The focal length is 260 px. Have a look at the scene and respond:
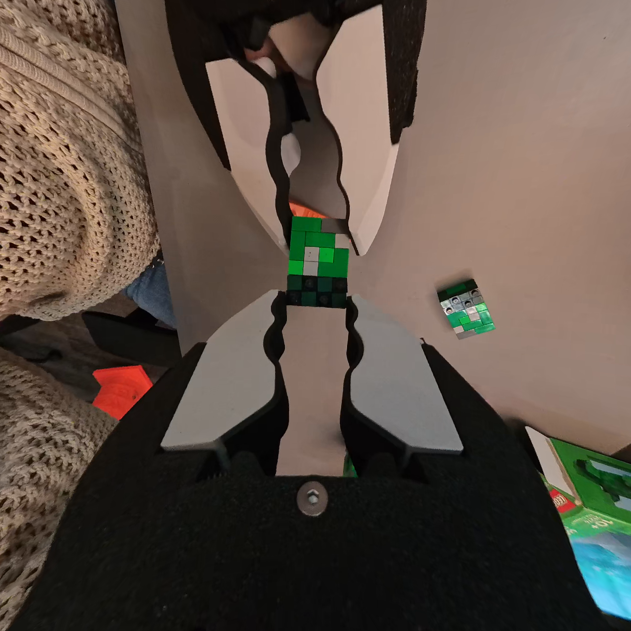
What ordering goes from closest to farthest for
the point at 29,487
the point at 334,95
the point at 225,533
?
the point at 225,533
the point at 334,95
the point at 29,487

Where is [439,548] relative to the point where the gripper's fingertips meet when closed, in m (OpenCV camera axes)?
(0.020, 0.048, -0.100)

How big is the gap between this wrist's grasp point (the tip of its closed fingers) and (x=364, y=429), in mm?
85

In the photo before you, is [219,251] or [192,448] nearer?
[192,448]

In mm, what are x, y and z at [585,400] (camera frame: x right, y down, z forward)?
(286, 89, 280)

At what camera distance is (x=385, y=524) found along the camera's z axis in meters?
0.046

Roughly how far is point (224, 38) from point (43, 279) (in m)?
0.218

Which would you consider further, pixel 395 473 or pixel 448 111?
pixel 448 111

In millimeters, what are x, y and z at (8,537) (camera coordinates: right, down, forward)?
(-182, 131, 157)

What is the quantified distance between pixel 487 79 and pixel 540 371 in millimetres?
264

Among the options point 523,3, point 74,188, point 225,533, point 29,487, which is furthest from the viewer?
point 74,188

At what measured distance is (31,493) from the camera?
6.80 inches

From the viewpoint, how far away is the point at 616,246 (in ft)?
0.655

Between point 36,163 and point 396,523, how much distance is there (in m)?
0.262

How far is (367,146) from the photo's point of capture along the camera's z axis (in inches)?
4.33

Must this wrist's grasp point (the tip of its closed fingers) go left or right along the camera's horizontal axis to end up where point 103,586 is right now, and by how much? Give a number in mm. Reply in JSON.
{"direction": "left", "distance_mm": 32}

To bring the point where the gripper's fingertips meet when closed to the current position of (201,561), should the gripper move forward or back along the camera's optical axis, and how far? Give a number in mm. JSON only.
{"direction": "back", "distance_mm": 102}

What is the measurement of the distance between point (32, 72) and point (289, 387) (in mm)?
351

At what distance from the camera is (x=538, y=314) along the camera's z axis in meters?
0.240

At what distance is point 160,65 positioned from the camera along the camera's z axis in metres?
0.199

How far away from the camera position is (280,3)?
0.093 m

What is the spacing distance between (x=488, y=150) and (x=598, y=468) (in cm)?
36.1

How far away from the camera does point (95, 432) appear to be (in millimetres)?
227

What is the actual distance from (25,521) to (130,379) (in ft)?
5.438

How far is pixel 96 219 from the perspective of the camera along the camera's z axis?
0.715 feet

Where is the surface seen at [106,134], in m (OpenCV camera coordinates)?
(-0.160, -0.138, 0.202)

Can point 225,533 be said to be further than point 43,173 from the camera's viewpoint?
No
